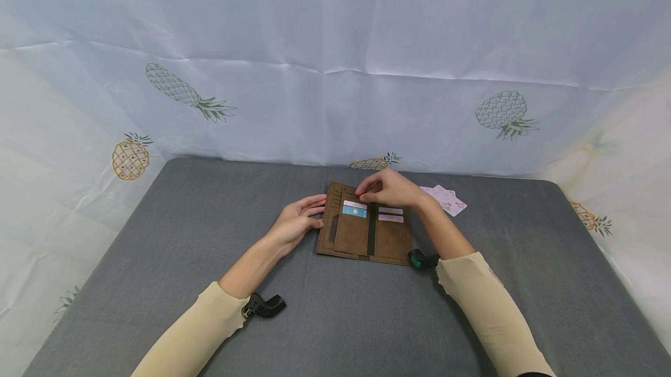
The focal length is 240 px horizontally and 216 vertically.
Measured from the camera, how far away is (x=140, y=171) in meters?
0.619

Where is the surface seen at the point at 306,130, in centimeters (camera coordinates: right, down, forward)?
(-6.3, -13.6, 51.3)

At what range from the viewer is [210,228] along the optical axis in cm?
50.3

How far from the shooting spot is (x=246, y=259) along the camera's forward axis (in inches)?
15.25

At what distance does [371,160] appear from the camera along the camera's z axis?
23.65 inches

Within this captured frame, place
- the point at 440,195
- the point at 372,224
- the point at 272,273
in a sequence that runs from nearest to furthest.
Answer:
the point at 272,273
the point at 372,224
the point at 440,195

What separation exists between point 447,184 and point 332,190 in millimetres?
293

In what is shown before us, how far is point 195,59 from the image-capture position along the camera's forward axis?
38.5 centimetres

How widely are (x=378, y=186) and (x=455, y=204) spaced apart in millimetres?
191

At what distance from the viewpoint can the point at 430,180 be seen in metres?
0.613

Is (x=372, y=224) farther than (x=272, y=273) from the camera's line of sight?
Yes

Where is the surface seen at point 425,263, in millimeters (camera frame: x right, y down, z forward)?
(158, 147, 425)

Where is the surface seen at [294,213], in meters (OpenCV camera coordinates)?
(-0.079, 0.054, 0.457)

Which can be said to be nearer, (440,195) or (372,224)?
(372,224)

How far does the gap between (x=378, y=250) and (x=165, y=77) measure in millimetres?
529

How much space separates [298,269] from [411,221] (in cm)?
26.3

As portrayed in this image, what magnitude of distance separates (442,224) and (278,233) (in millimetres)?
276

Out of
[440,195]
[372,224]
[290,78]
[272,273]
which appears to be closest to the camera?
[290,78]

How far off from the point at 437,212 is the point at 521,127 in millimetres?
294

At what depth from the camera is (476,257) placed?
0.368m

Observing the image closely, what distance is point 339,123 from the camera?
49.3 centimetres

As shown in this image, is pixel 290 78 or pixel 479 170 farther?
pixel 479 170

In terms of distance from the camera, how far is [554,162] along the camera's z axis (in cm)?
58.4
